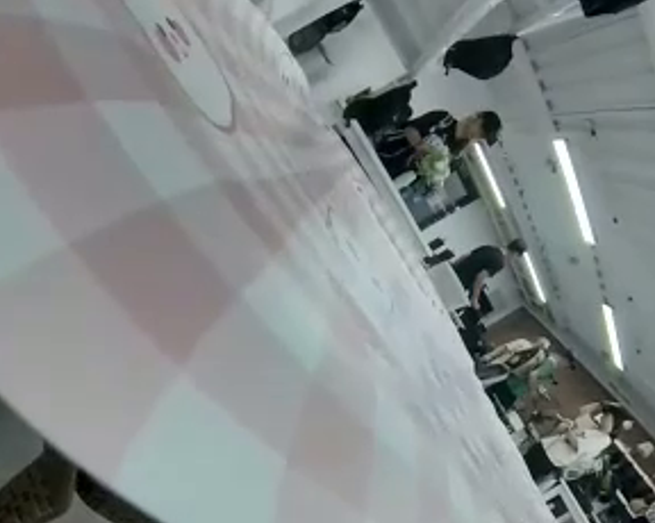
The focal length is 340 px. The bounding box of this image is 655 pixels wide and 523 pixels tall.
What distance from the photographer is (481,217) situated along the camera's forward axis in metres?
4.891

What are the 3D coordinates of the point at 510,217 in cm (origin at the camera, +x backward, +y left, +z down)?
(-449.1, -249.3, -73.9)

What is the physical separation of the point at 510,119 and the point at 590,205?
161.4 centimetres

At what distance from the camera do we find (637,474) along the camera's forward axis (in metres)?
2.285

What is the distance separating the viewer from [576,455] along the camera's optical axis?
1.923 m

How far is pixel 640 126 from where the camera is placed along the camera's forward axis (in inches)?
81.68

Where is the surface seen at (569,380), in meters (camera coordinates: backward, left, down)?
(-3.421, -3.005, 1.413)

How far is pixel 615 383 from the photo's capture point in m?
3.183

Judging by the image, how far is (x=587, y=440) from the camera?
194.0cm

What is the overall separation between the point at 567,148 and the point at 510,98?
4.953 feet

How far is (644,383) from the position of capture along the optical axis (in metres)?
2.868

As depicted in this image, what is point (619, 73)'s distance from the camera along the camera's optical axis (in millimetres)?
2076

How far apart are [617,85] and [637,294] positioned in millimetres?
2237

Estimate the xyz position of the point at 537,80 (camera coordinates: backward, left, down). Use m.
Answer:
(-3.228, -2.045, -2.095)

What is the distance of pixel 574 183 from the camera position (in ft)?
9.194
